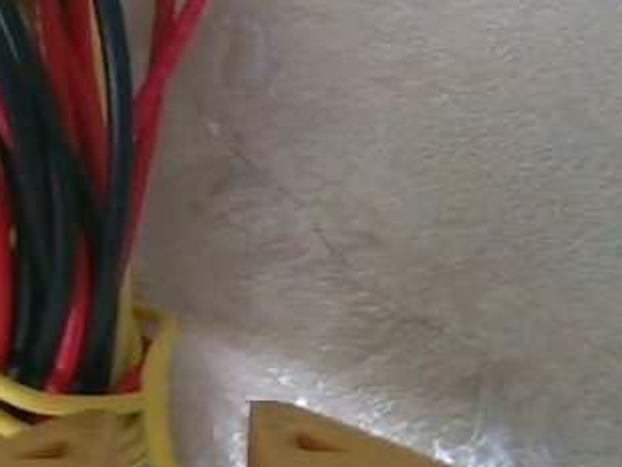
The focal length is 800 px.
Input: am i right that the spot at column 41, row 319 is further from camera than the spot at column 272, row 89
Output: No
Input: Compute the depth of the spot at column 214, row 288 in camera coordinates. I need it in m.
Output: Depth: 0.13 m.
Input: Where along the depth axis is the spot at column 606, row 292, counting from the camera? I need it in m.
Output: Maybe 0.12 m.
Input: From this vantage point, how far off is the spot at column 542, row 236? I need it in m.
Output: Estimated at 0.12 m.
